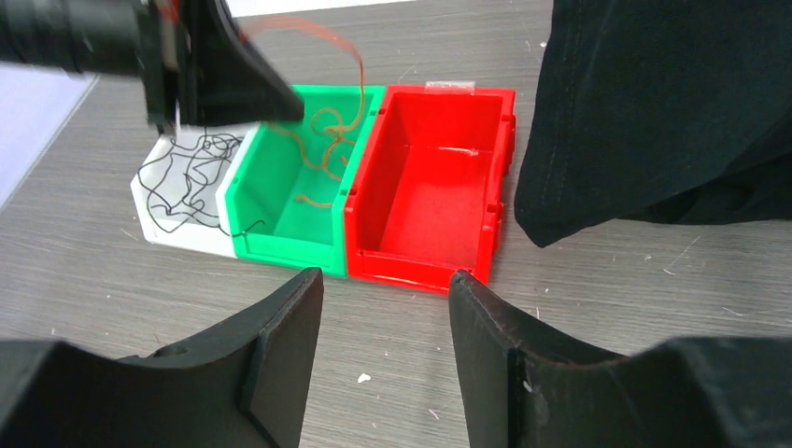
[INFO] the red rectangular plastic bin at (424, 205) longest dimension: 0.181 metres.
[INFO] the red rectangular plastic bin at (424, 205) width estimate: 0.120 metres.
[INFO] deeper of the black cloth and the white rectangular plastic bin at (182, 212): The white rectangular plastic bin.
